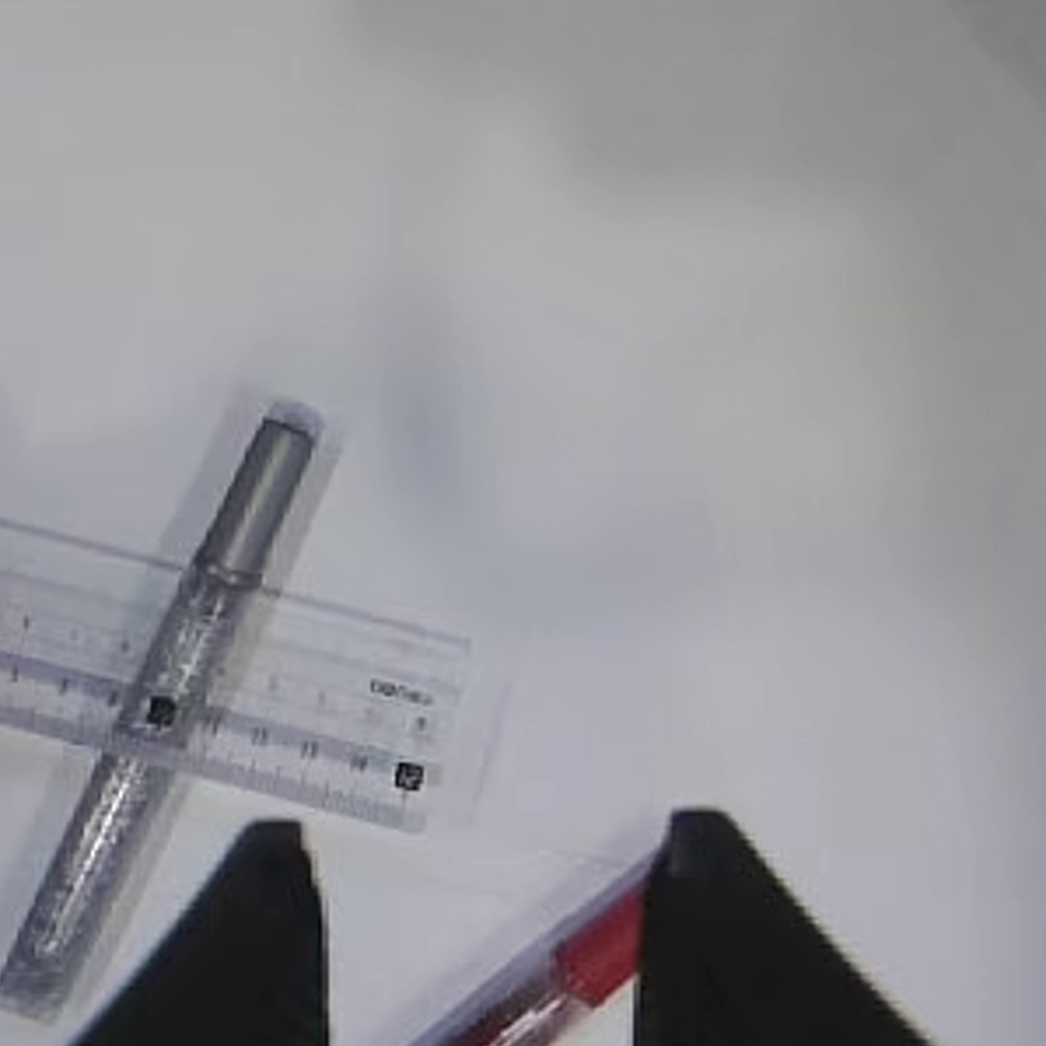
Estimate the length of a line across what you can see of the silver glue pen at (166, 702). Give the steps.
Real size ~ 13.4 cm
Edge pixels: (27, 1013), (297, 410)
Size in the image = sqrt((297 - 27)**2 + (1013 - 410)**2) = 661 px
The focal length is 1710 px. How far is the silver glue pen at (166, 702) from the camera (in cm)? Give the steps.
Depth = focal length * real size / size in the image = 1710 * 13.4 / 661 = 34.7 cm
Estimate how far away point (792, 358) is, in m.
0.33
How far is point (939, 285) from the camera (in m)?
0.33
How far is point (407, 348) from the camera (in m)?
0.34
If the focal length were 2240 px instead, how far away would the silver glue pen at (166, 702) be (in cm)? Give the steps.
Depth = focal length * real size / size in the image = 2240 * 13.4 / 661 = 45.4 cm
